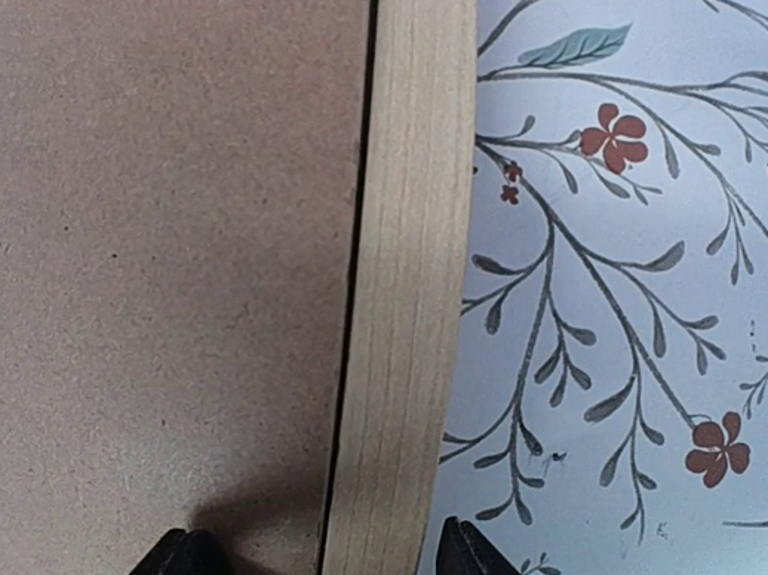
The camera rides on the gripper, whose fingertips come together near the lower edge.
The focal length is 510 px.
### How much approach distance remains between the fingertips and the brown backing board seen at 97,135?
5.3 centimeters

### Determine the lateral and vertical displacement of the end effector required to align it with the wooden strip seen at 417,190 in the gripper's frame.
1.7 centimeters to the right; 6.6 centimeters up

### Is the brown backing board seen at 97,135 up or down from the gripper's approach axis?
up

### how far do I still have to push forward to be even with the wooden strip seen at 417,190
2.5 centimeters

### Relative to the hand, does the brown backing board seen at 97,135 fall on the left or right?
left

